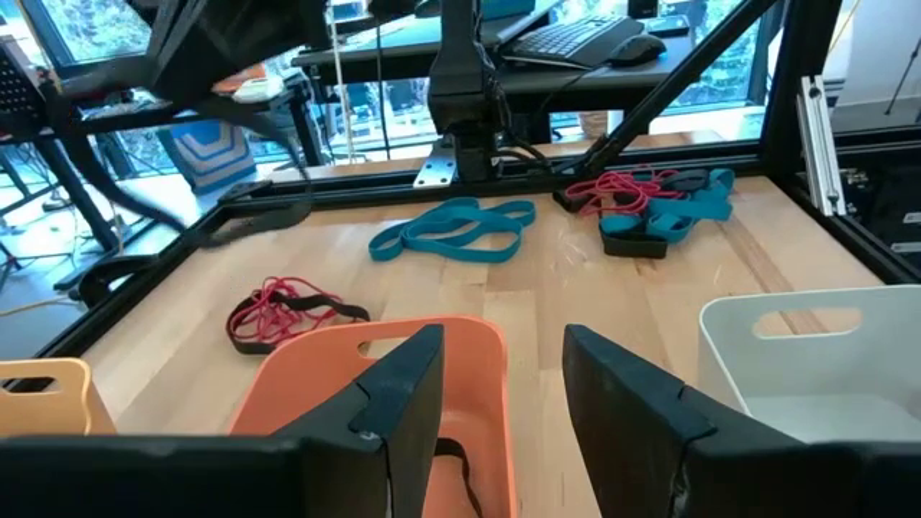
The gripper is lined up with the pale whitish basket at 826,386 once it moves two hundred fifteen millimetres to the right and one hundred fifteen millimetres down.
